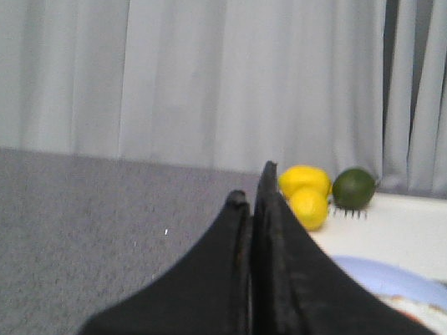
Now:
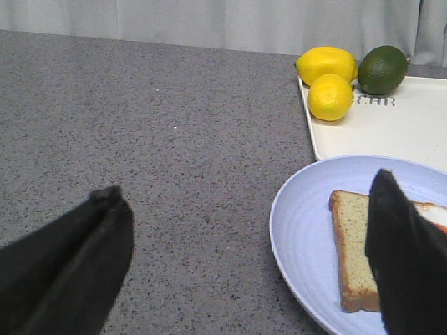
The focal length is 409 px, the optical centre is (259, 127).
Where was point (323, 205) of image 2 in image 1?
hidden
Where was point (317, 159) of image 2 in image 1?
hidden
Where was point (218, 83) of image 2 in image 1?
[207, 195]
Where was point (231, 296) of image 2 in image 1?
out of view
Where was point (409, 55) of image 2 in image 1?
[378, 177]
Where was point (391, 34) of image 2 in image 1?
[360, 158]
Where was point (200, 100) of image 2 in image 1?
[190, 209]
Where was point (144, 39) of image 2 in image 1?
[140, 158]
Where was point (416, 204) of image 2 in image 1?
[385, 296]
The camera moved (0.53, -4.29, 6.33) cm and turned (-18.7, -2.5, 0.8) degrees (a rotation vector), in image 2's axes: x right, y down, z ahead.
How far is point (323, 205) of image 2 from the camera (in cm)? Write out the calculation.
Match in image 1: hidden, so can't triangulate
Depth by eye ≈ 39.2 cm
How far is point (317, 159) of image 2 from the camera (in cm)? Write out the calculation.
Match in image 1: hidden, so can't triangulate
Depth by eye ≈ 45.7 cm
